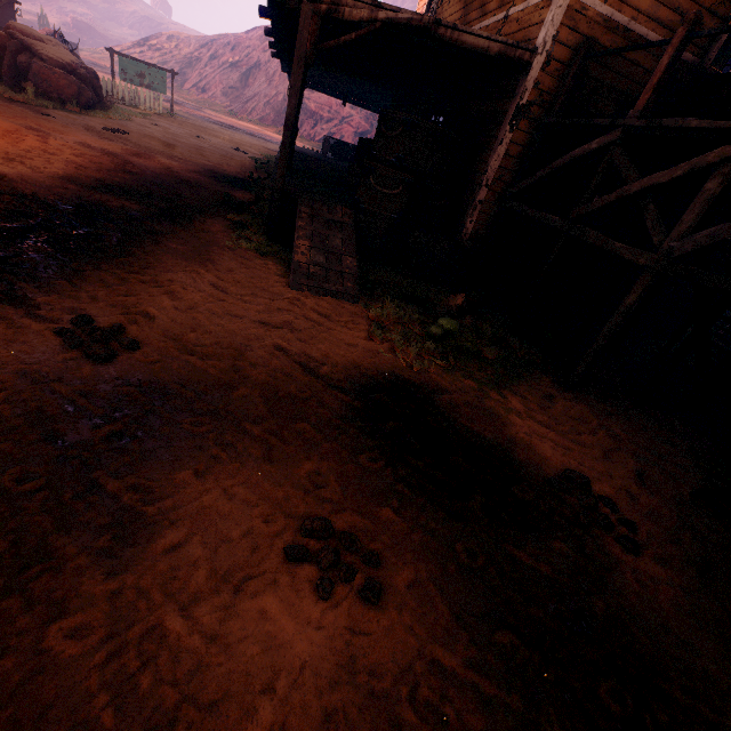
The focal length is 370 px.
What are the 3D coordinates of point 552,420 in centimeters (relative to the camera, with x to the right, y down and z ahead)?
(225, 67, 441)

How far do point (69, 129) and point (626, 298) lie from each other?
14420 millimetres

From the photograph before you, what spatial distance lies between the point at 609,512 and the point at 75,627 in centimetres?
388

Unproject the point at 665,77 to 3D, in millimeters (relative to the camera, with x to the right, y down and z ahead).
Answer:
(3861, -3714, 4707)

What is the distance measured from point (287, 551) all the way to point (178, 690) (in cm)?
74

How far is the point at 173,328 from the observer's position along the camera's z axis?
12.3 ft

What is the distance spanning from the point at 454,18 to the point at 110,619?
13.7 metres

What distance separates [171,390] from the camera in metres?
3.04

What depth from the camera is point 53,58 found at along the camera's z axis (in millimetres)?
13000

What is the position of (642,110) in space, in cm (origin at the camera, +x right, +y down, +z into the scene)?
(369, -340, 487)

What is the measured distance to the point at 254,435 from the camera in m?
2.88

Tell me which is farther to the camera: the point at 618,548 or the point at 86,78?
the point at 86,78

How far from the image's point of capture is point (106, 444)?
96.2 inches

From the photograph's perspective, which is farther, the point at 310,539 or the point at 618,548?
the point at 618,548

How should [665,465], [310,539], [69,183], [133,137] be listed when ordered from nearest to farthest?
[310,539] → [665,465] → [69,183] → [133,137]

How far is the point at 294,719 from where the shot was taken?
5.20 feet

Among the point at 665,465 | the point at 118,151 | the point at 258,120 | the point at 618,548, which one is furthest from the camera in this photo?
the point at 258,120

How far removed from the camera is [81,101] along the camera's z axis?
1387 cm

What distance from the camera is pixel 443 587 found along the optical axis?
7.53ft

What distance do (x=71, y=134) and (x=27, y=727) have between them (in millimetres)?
13378

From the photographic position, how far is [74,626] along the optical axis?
5.38ft

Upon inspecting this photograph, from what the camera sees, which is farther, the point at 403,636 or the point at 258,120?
the point at 258,120

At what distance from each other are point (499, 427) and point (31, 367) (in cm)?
425
